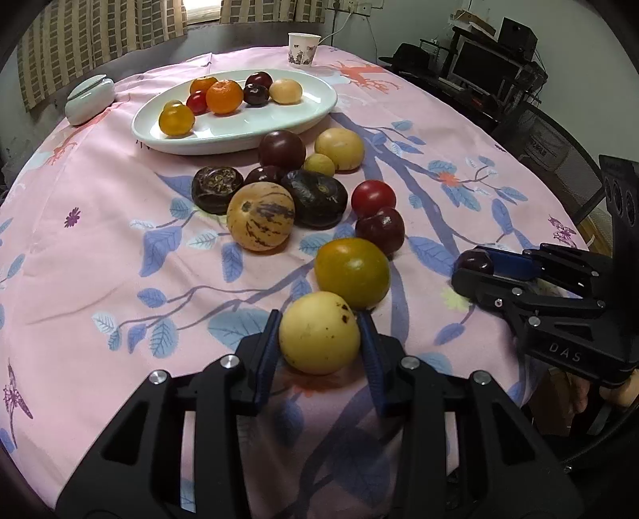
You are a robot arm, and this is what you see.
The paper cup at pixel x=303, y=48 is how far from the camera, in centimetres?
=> 38.6
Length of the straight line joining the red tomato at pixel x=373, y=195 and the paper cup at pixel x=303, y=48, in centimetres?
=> 46.0
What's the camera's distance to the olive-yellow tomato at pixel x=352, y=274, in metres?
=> 0.119
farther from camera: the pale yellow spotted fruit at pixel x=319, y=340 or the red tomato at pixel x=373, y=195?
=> red tomato
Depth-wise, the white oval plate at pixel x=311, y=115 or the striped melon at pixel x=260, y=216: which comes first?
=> striped melon
